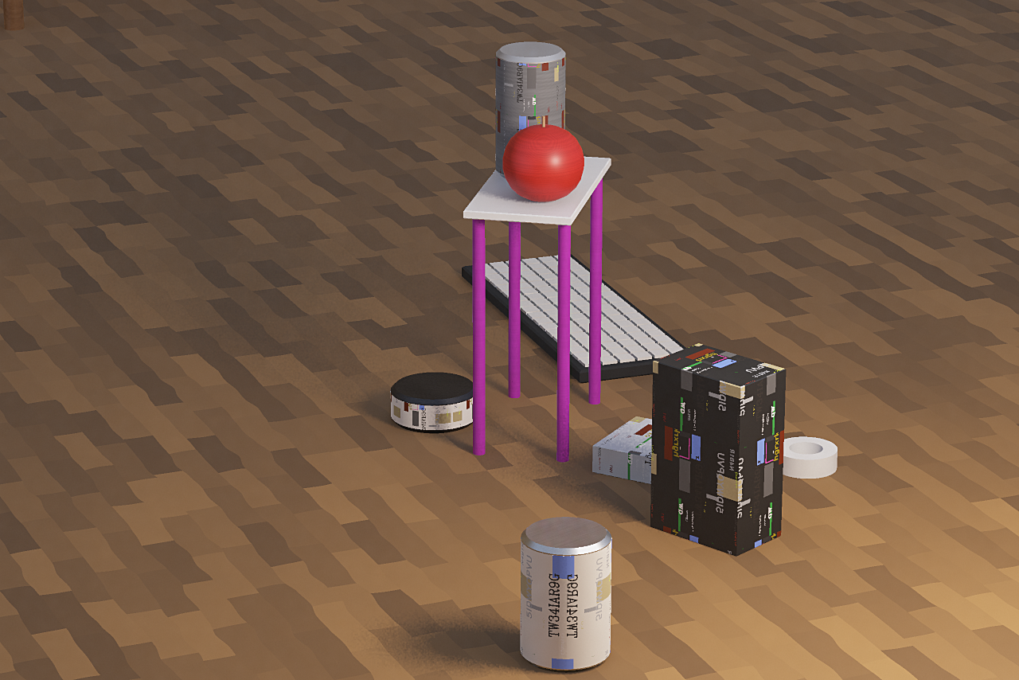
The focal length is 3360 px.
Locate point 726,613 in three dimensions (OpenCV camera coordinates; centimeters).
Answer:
(18.4, 23.2, 285.2)

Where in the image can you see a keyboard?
(619, 318)

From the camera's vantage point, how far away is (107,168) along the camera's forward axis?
4089 millimetres

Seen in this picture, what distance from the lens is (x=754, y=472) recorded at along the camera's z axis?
9.701 feet

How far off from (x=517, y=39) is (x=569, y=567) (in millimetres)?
2064

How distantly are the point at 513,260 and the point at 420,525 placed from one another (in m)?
0.366

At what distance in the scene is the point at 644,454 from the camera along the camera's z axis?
10.246 ft

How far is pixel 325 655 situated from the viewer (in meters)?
2.771

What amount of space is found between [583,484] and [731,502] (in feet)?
0.699

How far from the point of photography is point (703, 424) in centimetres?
295.4

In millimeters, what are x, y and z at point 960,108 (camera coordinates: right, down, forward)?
(583, -299, 4346)

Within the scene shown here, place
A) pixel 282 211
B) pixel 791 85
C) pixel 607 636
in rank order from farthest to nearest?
pixel 791 85 > pixel 282 211 > pixel 607 636

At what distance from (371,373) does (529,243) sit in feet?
1.508

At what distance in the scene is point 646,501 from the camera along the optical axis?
3.088 metres

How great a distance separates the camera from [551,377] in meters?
3.399

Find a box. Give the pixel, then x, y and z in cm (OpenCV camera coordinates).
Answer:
(717, 448), at (18.3, 9.5, 294.9)

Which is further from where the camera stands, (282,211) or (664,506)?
(282,211)

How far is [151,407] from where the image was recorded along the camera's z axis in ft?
10.879

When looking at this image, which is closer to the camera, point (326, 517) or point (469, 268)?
point (326, 517)
